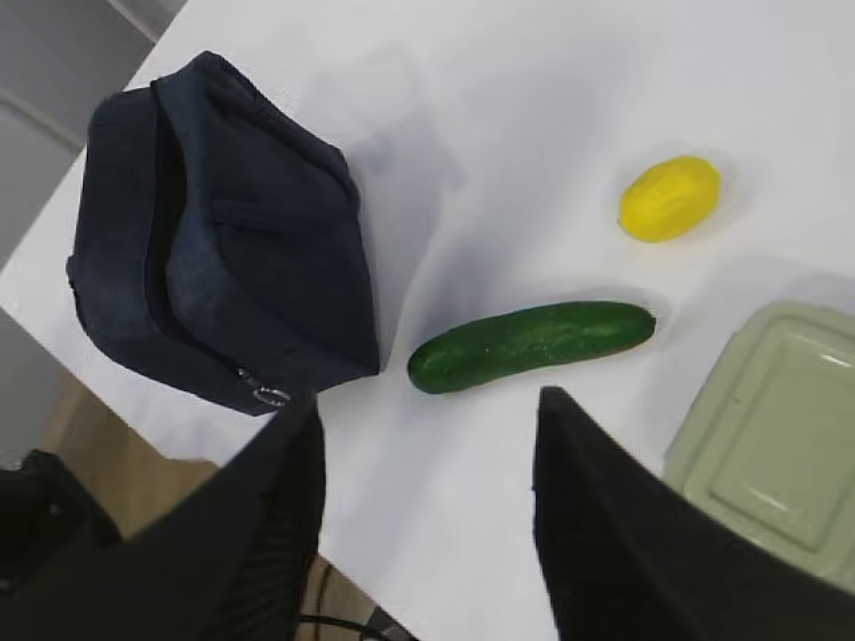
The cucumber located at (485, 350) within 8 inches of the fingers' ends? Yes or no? No
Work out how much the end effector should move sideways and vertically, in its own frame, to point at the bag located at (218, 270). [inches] Left by 4.4 inches / down by 2.6 inches
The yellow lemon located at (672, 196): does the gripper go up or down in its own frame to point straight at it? Down
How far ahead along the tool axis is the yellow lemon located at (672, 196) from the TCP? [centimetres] 30.3 centimetres
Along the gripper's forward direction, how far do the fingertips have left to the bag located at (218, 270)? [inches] 9.7 inches
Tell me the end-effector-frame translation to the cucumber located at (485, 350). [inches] Right by 1.8 inches / down by 5.6 inches / forward by 11.3 inches
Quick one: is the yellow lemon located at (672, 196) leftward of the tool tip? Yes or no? No
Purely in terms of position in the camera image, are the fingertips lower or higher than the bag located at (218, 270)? Lower
